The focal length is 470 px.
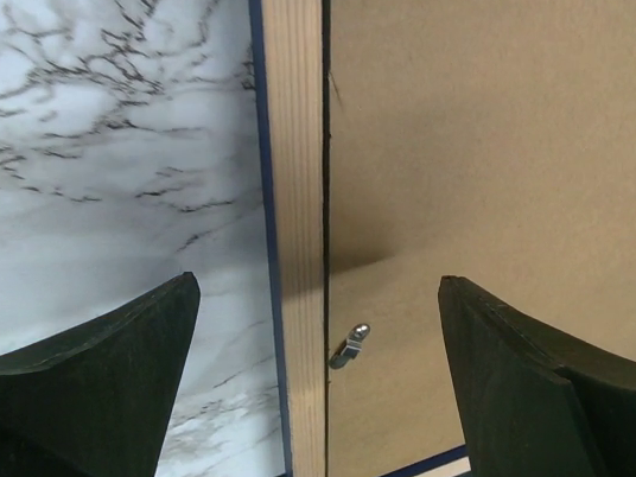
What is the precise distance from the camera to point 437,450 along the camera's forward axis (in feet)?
0.820

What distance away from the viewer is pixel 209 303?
0.170 m

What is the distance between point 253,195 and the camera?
15.4 cm

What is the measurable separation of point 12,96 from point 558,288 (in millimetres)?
219

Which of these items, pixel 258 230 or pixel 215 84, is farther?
pixel 258 230

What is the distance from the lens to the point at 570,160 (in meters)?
0.173

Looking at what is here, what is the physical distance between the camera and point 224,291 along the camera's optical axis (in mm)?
170

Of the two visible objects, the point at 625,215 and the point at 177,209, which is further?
the point at 625,215

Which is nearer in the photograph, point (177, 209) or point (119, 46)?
point (119, 46)

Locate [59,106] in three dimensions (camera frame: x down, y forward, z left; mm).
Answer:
(-35, 124, 68)

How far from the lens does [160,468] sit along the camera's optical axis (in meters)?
0.205

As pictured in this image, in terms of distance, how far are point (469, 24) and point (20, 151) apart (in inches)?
5.12

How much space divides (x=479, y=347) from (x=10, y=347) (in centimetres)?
14.6

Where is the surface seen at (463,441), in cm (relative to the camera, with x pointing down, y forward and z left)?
(11.3, 25.5, -8.1)

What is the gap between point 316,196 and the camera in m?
0.140

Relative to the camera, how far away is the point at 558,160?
0.560 ft

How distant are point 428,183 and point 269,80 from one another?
2.63 inches

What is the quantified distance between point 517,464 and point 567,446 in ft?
0.073

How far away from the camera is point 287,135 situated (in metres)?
0.127

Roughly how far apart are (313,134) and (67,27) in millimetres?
67

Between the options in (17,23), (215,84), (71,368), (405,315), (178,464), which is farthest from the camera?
(178,464)

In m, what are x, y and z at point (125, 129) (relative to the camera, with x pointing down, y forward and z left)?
(-0.031, 0.132, 0.054)

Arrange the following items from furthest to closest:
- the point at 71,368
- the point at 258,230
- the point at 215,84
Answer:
the point at 258,230
the point at 215,84
the point at 71,368
